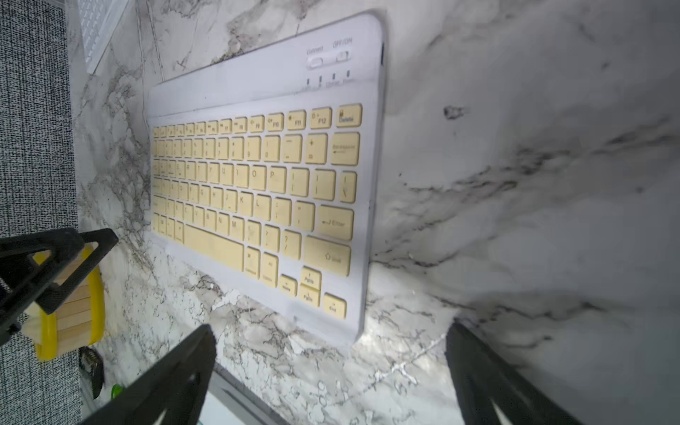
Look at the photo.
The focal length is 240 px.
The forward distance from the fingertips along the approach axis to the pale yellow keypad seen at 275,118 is 0.091 m.
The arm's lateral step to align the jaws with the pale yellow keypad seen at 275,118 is 0.037 m to the left.
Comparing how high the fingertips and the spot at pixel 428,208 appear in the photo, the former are lower.
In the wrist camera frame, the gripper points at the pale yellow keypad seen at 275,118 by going up.
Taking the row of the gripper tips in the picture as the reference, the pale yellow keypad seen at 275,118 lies above it.
